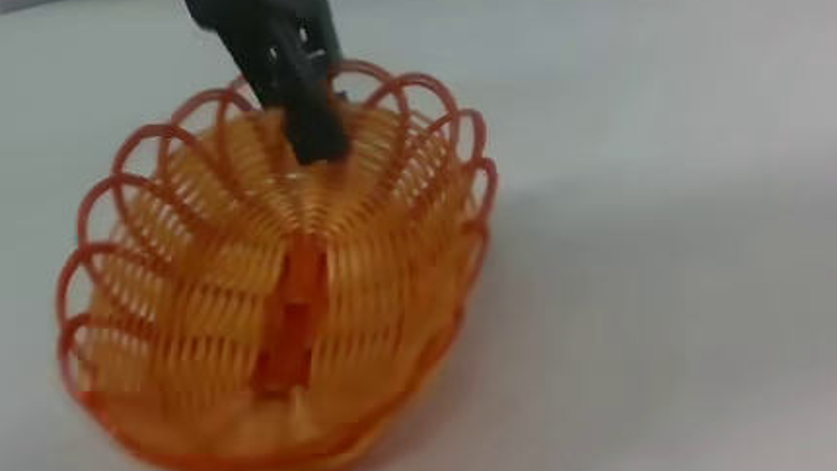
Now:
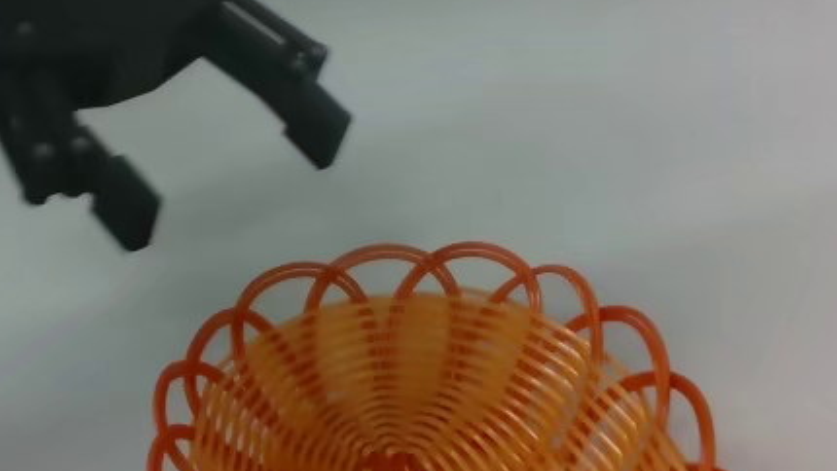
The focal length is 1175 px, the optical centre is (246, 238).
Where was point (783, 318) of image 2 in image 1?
[744, 310]
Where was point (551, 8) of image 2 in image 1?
[528, 2]
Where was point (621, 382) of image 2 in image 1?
moved
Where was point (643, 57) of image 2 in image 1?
[616, 52]
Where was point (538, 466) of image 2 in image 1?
moved
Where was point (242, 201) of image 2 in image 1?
hidden
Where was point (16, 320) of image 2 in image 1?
out of view
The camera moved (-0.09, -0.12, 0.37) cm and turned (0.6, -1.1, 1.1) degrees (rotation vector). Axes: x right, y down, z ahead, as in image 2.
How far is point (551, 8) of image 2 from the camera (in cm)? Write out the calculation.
Match in image 1: (528, 2)
Lens distortion: small
Corrected for the turn = (528, 2) rotated by (-0.6, 1.1, -1.1) degrees = (547, 8)
Parallax in x = 547 − 551 = -4 px, too small to triangulate
Depth by eye ≈ 64.8 cm
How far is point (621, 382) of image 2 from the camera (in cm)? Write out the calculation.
Match in image 1: it moved, so can't triangulate
Depth by eye ≈ 29.6 cm
